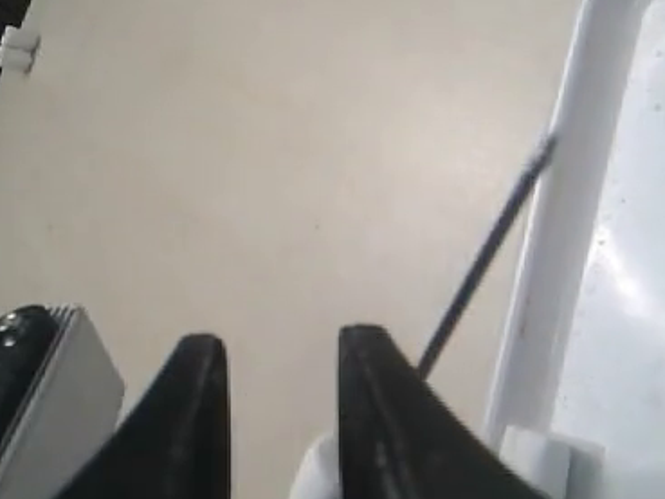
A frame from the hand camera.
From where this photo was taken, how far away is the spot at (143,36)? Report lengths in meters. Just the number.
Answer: 0.541
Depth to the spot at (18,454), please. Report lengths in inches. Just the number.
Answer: 5.5
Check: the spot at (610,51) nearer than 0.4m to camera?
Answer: Yes.
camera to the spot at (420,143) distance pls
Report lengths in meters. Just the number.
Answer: 0.347
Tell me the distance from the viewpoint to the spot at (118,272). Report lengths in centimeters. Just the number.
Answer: 50.5
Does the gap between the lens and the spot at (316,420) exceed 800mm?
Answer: No.
